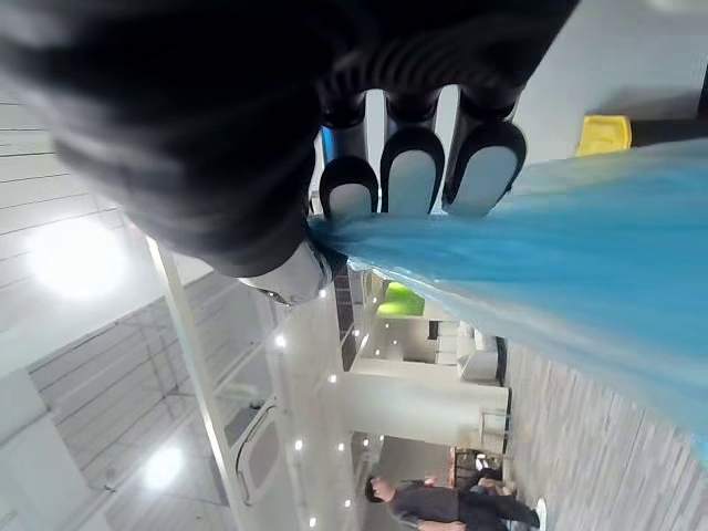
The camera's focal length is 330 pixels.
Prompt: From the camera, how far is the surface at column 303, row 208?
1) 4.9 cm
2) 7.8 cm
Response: 2

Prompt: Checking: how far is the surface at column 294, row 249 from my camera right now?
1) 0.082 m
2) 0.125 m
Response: 1

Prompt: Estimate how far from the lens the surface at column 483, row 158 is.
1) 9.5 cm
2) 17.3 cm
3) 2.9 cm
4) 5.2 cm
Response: 1

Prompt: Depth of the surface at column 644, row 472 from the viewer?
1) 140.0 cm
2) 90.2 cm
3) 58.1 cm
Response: 1

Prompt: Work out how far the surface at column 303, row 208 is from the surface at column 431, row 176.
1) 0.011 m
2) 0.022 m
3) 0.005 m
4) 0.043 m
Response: 4

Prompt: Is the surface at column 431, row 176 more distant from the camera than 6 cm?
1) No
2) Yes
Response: 2

